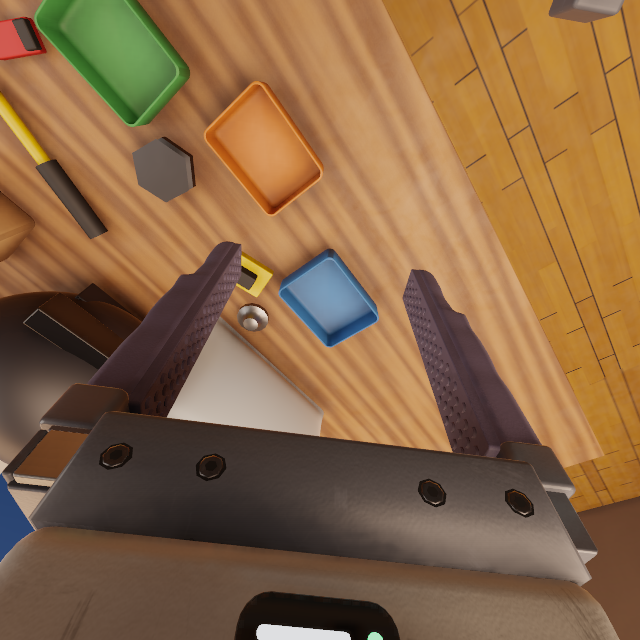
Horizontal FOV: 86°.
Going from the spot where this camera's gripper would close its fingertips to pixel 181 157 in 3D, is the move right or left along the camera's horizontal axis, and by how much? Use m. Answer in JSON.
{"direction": "left", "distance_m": 0.170}

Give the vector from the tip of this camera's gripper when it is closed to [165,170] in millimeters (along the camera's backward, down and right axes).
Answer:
(-254, -161, -193)

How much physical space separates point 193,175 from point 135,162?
2.63 inches

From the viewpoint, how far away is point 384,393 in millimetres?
655

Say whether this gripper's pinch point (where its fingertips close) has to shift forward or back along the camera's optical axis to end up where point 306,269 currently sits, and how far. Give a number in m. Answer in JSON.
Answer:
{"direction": "forward", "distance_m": 0.316}

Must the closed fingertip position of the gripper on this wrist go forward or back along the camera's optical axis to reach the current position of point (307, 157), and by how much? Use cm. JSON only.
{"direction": "forward", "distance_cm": 26.1}

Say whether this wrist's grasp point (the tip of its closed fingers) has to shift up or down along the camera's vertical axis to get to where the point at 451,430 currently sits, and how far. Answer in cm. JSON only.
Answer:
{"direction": "down", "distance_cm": 5.6}

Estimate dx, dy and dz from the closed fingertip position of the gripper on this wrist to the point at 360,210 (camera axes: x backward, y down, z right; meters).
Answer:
(-0.297, -0.126, 0.053)

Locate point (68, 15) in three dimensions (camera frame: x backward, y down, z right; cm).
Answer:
(-36.0, -32.1, -26.5)

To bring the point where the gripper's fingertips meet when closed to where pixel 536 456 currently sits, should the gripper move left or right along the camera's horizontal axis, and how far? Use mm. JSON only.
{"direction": "right", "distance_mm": 47}

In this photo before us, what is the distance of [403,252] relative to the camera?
19.47 inches

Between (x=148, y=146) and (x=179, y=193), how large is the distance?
0.059m

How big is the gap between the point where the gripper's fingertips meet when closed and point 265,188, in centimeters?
32.9

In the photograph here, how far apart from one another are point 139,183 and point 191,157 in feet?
0.241

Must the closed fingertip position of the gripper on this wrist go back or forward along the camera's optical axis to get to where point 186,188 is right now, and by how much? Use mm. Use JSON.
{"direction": "forward", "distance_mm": 265}

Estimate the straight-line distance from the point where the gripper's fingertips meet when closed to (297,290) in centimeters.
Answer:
37.0

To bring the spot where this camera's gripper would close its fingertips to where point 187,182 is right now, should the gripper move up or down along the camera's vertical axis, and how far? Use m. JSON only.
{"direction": "up", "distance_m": 0.149}

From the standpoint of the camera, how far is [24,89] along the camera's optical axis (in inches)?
15.82

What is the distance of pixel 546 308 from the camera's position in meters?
1.215

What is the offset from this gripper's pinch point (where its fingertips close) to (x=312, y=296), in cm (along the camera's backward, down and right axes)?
(-37.2, -1.4, -1.4)
